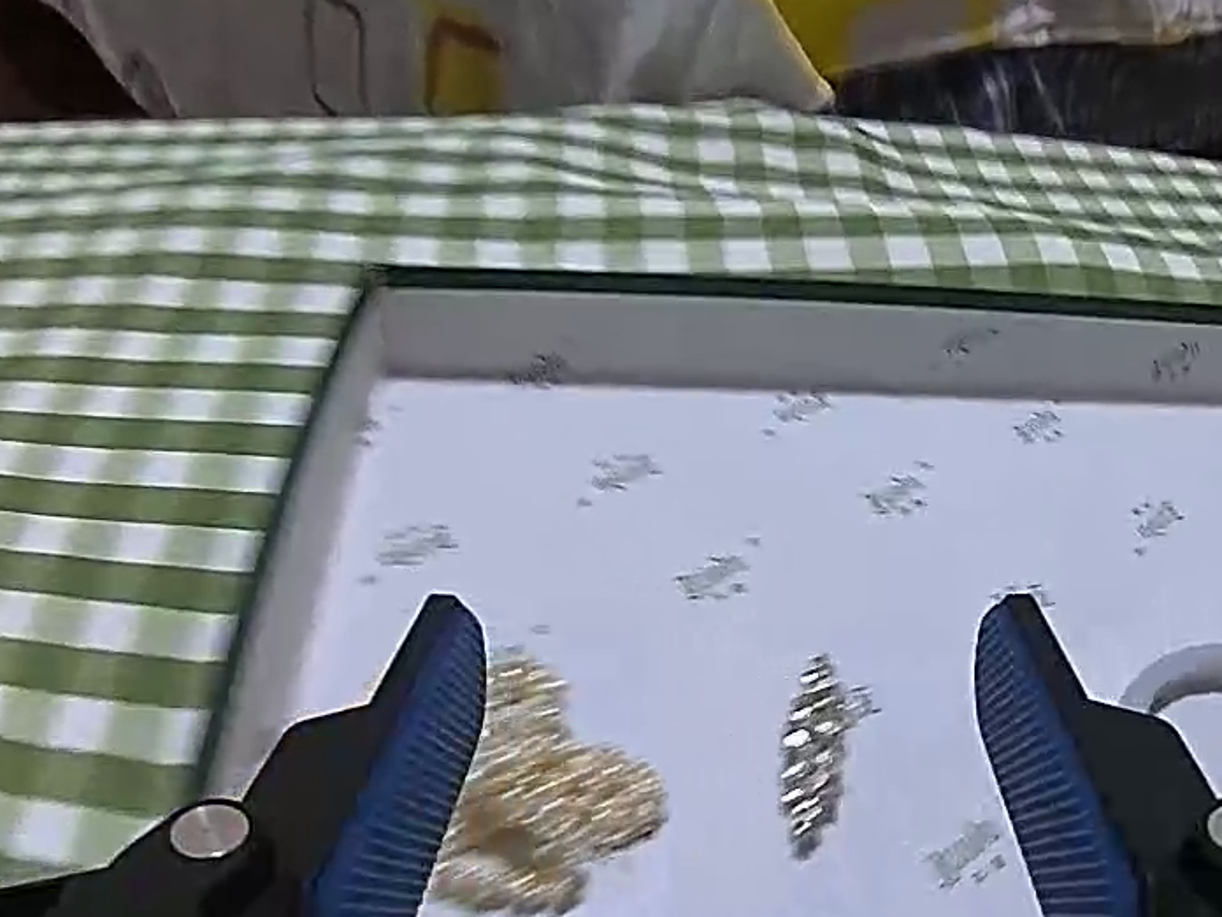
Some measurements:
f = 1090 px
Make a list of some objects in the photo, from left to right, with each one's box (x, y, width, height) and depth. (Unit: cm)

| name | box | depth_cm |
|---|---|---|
| gold brooch | [430, 652, 235, 263] | 19.1 |
| silver earring | [778, 653, 75, 206] | 22.7 |

